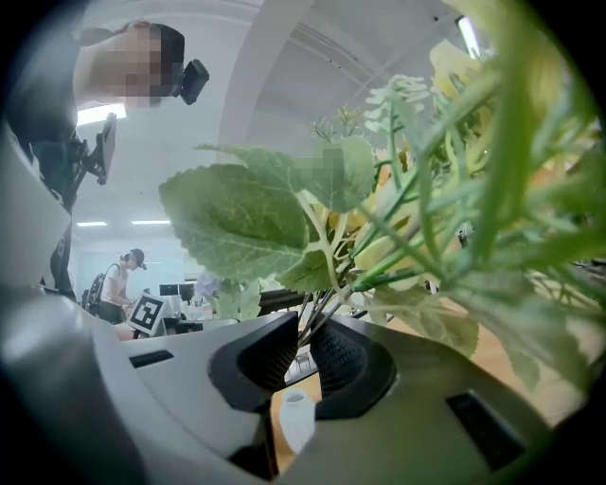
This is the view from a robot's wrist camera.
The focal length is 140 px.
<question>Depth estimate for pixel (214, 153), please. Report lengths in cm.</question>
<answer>The camera is 114.5 cm from pixel (214, 153).</answer>
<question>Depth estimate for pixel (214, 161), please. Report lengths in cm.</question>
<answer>The camera is 119.3 cm from pixel (214, 161).</answer>
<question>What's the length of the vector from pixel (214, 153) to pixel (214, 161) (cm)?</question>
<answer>They're about 7.7 cm apart.</answer>
